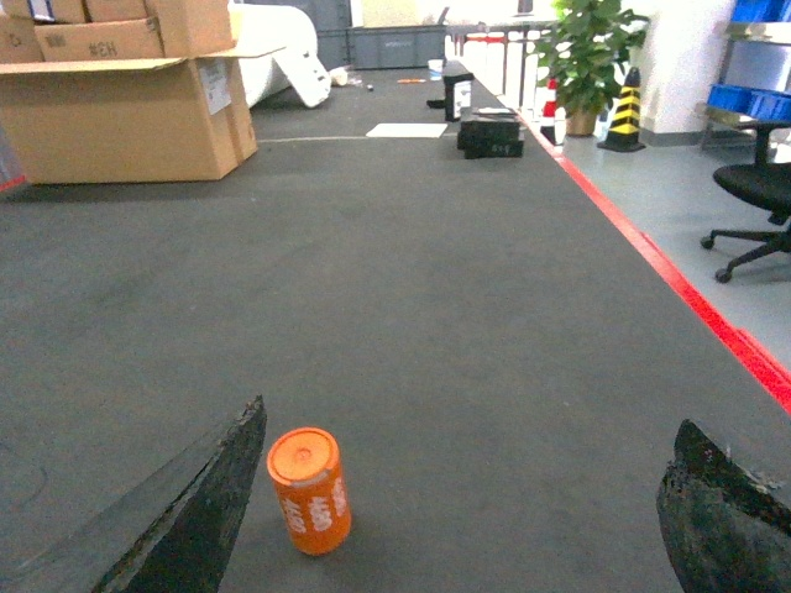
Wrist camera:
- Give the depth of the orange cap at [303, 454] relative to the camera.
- 32.2 cm or so.
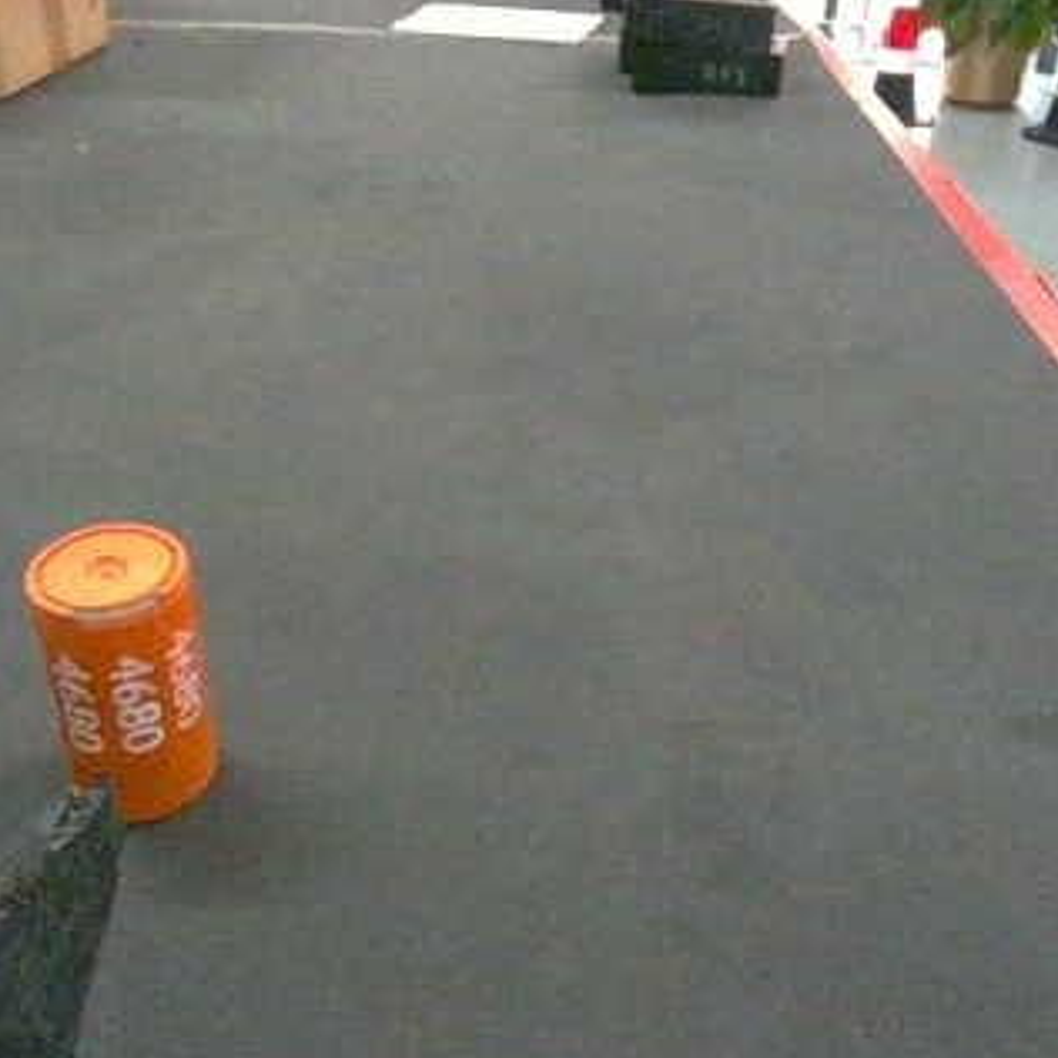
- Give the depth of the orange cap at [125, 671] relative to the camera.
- 38.0 cm or so.
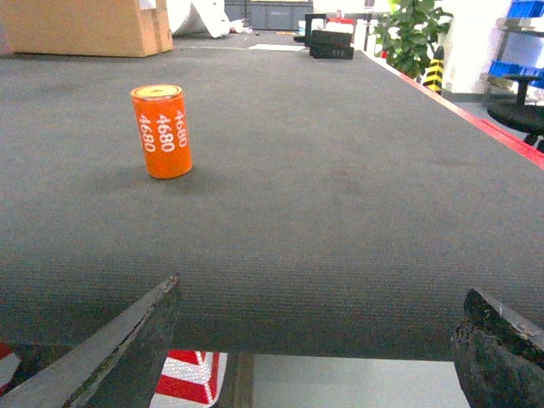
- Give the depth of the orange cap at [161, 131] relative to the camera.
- 31.6 cm or so.
